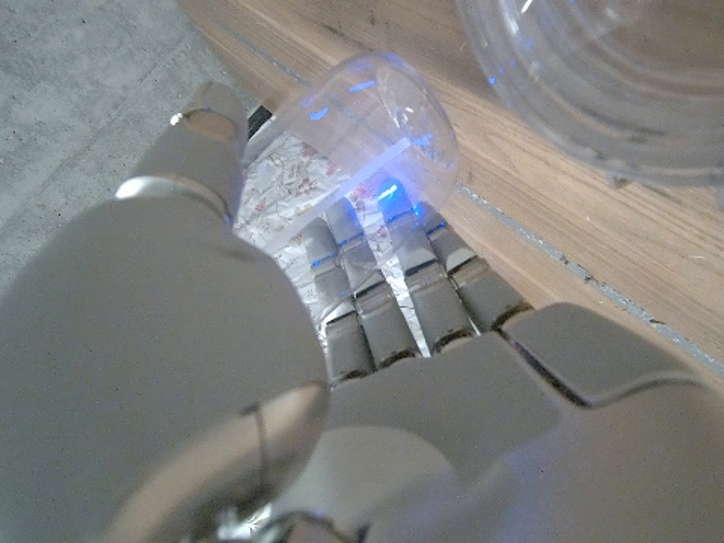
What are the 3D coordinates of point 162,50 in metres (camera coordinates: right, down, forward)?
(-0.434, -0.446, 0.798)

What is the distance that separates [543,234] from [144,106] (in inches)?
35.82

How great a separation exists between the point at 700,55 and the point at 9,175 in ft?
3.439

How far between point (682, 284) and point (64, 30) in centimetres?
99.2

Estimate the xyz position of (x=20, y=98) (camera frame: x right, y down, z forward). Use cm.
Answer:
(-63.3, -29.6, 70.2)

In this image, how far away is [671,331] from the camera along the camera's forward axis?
251mm

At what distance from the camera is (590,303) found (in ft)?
1.054

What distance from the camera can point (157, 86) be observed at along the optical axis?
82.8cm

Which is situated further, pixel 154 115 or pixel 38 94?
pixel 154 115

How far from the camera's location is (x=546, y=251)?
312mm

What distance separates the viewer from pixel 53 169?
79.0cm

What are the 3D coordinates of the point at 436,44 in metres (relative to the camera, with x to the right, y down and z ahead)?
(0.051, -0.140, 0.227)

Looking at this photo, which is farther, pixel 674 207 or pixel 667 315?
pixel 667 315

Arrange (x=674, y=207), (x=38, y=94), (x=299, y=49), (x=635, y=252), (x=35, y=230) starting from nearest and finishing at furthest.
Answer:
(x=674, y=207), (x=635, y=252), (x=299, y=49), (x=38, y=94), (x=35, y=230)

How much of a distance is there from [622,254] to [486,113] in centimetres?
13.7

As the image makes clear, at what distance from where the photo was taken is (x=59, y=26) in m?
0.682

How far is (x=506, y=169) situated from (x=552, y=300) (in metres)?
0.200

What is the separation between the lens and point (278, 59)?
20.40 inches

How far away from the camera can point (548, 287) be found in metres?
0.373

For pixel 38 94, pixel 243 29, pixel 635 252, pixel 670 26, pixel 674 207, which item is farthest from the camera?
pixel 38 94

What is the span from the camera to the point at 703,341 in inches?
9.04

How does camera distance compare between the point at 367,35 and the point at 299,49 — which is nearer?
the point at 367,35

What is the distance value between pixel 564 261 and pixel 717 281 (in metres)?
0.120
